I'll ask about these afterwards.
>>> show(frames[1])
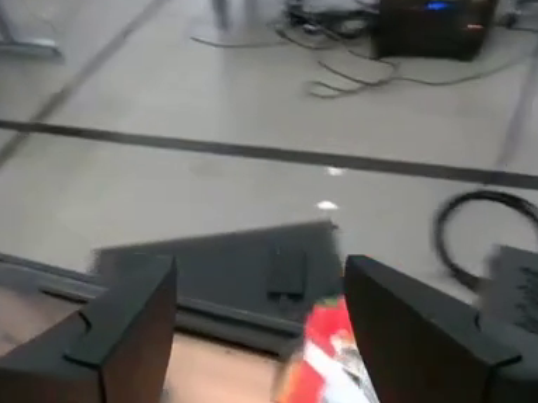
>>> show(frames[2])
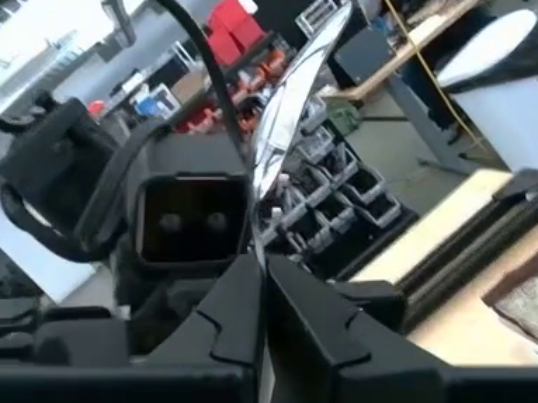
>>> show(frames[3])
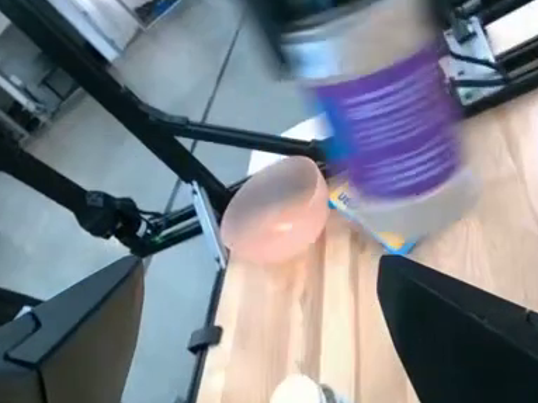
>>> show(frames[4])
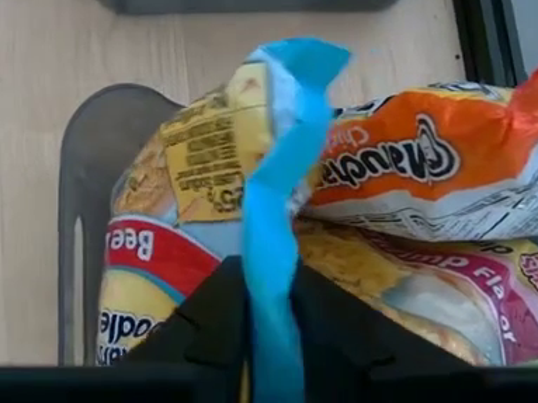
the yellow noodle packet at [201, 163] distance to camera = 12 cm
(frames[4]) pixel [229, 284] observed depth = 9 cm
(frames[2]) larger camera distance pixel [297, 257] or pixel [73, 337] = pixel [297, 257]
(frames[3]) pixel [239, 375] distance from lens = 57 cm
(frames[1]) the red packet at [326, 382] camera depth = 16 cm
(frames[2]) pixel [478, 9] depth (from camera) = 225 cm
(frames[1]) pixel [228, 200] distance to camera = 162 cm
